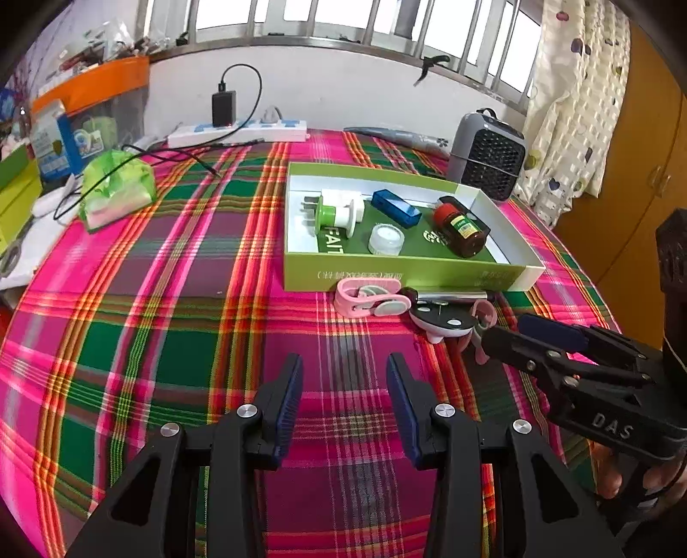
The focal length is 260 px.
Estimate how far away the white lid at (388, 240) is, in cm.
21.3
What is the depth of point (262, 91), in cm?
46.3
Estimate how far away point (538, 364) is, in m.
0.099
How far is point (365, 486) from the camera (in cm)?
10.4
